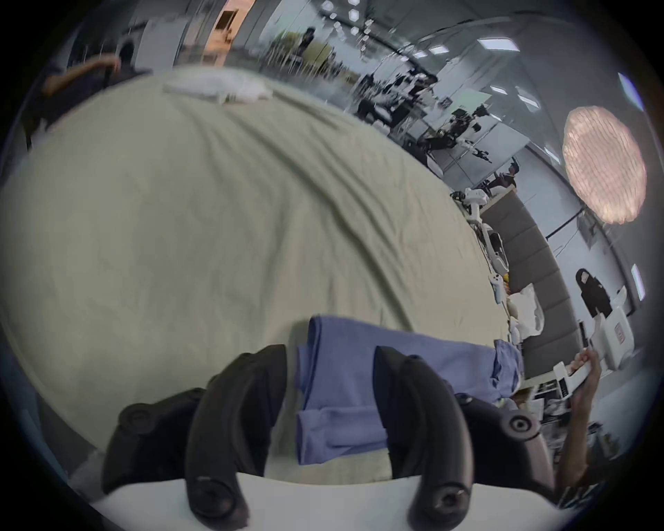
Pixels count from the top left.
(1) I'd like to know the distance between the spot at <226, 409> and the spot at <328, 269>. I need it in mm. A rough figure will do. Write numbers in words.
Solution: One hundred seventy-five millimetres.
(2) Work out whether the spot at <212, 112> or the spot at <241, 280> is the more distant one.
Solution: The spot at <212, 112>.
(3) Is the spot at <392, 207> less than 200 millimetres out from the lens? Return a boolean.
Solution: False
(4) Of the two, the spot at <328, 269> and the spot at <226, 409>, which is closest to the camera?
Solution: The spot at <226, 409>.
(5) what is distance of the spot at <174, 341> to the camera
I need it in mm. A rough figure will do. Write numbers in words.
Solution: One hundred seven millimetres.
